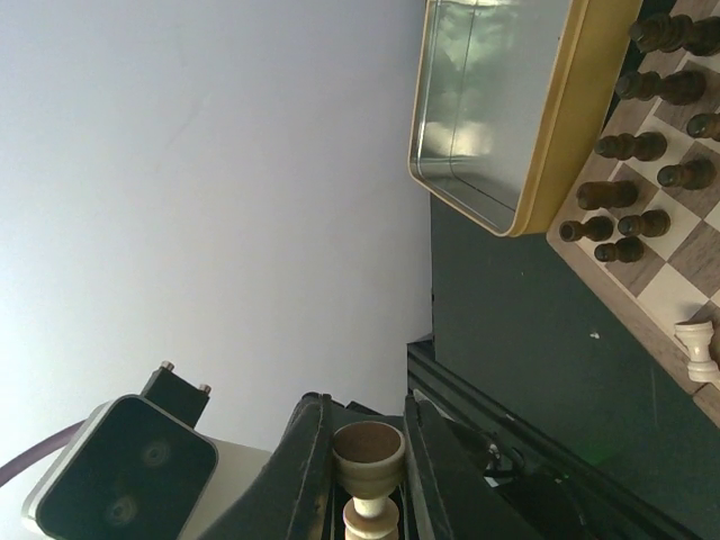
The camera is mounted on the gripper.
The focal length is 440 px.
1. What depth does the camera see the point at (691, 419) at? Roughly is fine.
Around 27 cm
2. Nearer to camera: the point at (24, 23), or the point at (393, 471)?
The point at (393, 471)
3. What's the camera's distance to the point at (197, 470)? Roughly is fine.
Around 15 cm
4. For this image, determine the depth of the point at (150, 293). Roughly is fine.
Around 54 cm
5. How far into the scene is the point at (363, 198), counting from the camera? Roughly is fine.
Around 60 cm
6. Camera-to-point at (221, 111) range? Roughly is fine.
Around 53 cm
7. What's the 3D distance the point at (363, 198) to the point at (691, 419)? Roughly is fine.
Around 43 cm
